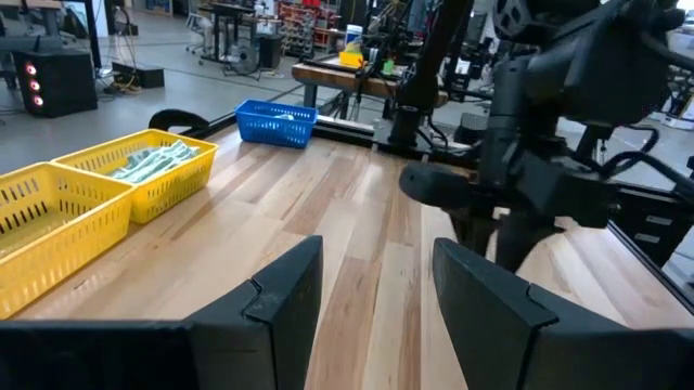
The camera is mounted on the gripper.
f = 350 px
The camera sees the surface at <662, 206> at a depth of 0.702 metres.
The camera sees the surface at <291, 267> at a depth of 0.083 metres.
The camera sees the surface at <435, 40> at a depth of 0.594 metres.
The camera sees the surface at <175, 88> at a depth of 3.974 metres.
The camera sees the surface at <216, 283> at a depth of 0.333 metres.
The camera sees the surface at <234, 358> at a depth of 0.043 metres.
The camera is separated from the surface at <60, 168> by 0.361 metres.
